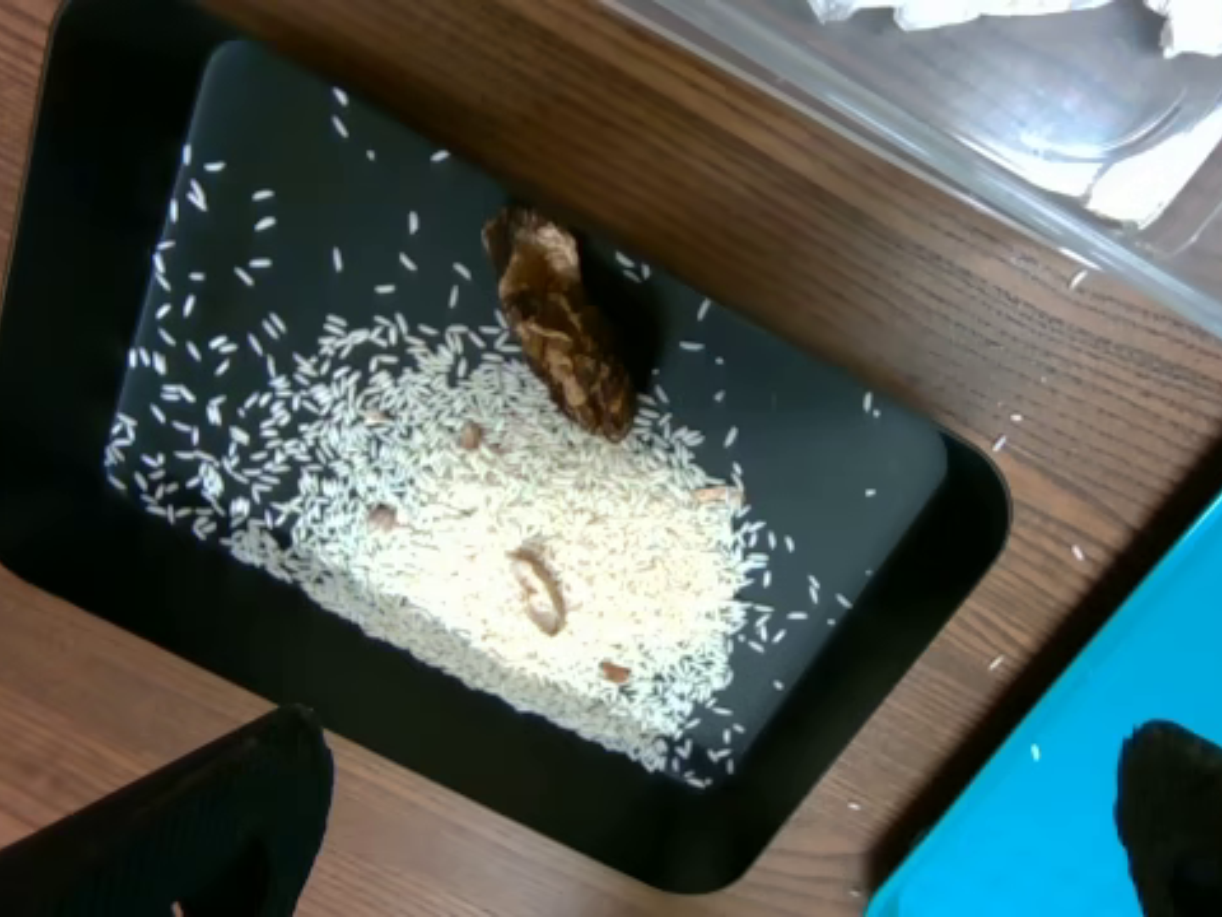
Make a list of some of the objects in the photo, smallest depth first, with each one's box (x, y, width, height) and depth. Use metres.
1. brown dried pod: [484, 206, 150, 237]; 0.232 m
2. brown dried pod: [509, 550, 56, 87]; 0.287 m

